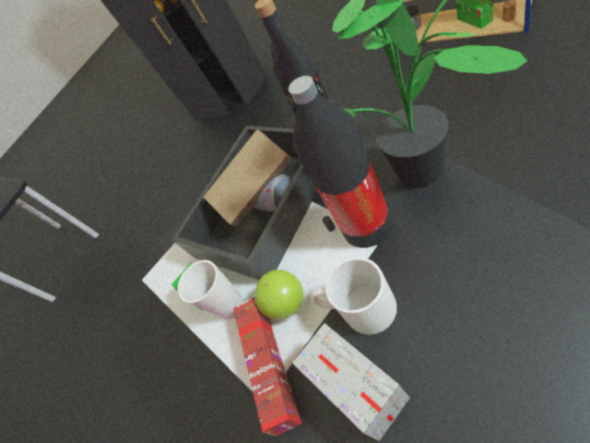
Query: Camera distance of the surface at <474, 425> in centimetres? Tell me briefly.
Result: Roughly 46.9 cm from the viewpoint.
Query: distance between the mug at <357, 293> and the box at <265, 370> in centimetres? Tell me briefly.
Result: About 18.1 cm apart.
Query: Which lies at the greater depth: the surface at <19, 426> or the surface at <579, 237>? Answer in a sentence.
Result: The surface at <19, 426>, it's more distant.
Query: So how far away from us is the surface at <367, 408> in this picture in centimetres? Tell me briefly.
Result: Approximately 45.0 cm.
